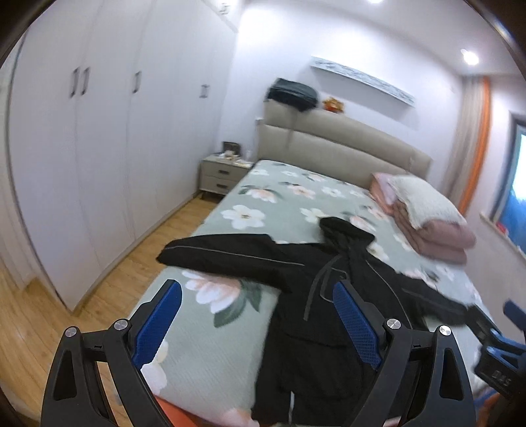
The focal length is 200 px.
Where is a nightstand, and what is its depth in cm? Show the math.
Position in the image: (220, 174)
Opposite edges: (219, 194), (227, 159)
Size in the image = sqrt((227 - 219)**2 + (194 - 159)**2) = 36 px
Physical size ~ 35.3 cm
Depth = focal length * physical size / size in the image = 200 * 35.3 / 36 = 196.1 cm
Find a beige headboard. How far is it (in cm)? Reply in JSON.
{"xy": [320, 141], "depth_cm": 174.3}
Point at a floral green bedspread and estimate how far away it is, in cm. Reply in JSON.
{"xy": [203, 368], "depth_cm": 32.3}
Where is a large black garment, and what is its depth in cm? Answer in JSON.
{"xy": [313, 371], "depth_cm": 33.6}
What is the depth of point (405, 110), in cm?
150.8
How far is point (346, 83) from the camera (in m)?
1.57
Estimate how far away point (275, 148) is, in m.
1.82
